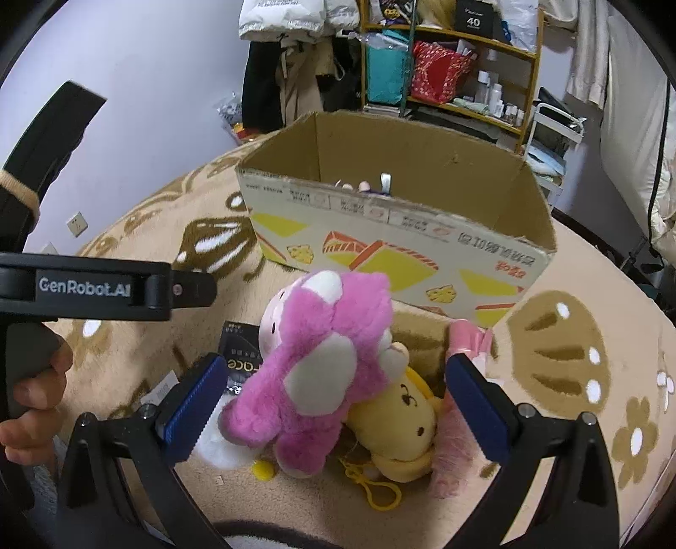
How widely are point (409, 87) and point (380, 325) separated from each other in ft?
3.450

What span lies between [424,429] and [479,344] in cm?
7.6

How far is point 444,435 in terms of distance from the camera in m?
0.134

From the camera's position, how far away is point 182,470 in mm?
141

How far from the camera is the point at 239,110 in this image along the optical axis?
37.73 inches

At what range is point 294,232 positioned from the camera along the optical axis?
214mm

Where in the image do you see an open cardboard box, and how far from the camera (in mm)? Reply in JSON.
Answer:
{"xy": [397, 237], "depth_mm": 172}

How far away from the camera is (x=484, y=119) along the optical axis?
0.722m

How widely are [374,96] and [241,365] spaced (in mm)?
1094

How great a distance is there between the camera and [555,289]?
0.233 m

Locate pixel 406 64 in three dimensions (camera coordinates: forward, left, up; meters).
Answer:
(0.695, -0.260, 0.805)

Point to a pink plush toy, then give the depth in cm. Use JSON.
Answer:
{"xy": [321, 368], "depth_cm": 11.7}

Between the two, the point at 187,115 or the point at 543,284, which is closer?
the point at 543,284

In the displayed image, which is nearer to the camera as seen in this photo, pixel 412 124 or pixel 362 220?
pixel 362 220

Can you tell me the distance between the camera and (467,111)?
74.4 centimetres

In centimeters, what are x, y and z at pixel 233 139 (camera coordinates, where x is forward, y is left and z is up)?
(114.7, 54.2, 74.0)

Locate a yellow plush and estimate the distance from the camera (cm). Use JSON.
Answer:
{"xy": [402, 427], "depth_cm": 13.7}

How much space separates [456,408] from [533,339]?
132mm

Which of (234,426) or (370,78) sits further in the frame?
(370,78)

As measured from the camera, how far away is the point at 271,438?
106 mm

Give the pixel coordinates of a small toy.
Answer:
(363, 186)
